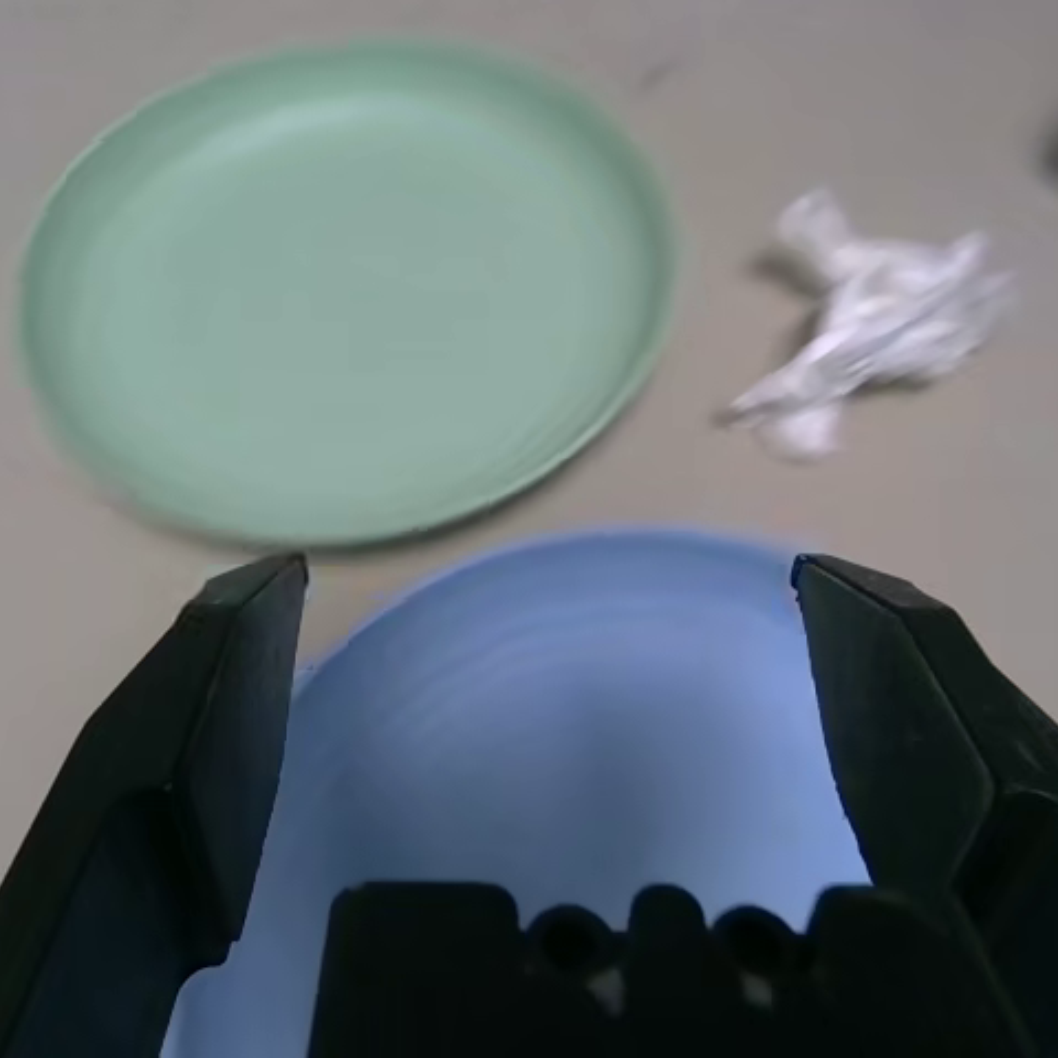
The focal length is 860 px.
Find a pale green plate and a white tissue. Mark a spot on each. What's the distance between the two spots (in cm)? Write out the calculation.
Pale green plate: at (349, 287), depth ≈ 26.6 cm
White tissue: at (909, 309), depth ≈ 24.0 cm
Difference in the image plane ≈ 16.2 cm
Depth difference = 26.6 − 24.0 = 2.6 cm
Distance = √(difference in the image plane² + depth difference²) = √(16.2² + 2.6²) = 16.4 cm
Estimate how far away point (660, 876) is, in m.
0.192
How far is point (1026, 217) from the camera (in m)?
0.279
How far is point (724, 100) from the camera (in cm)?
30.8
